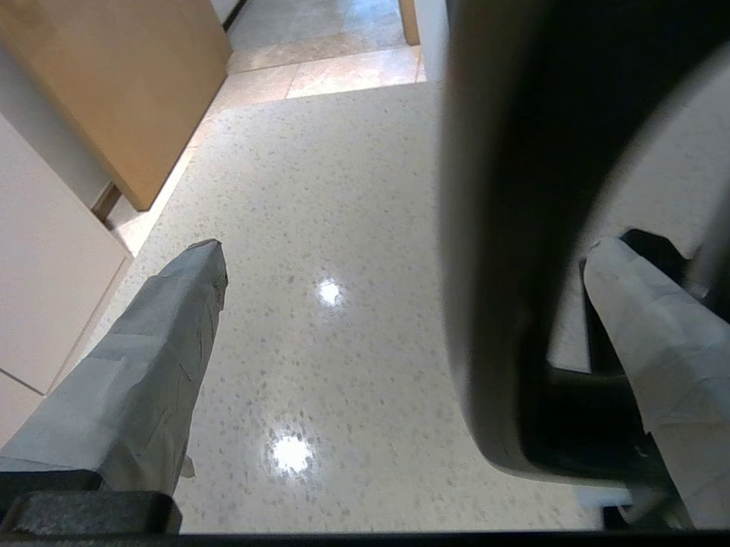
Estimate the distance between the camera and the point at <229, 520>. Measure in mm.

259 mm

I want to know how far the point at <190, 236> is from the point at <20, 40>. Measure in mm.

1501 mm

How much is the distance from the point at <708, 181> to the point at <362, 47>, in mm?

2242 mm

Which is further off, the point at <362, 47> or the point at <20, 40>?

The point at <362, 47>

The point at <225, 365> and the point at <229, 520>: distance, in mm?

97 mm

Next: the point at <265, 116> or the point at <190, 236>, which is closer to the camera?

The point at <190, 236>

Compute the depth of the point at <225, 365> in camera coordinates. Measure in mm.

323 mm

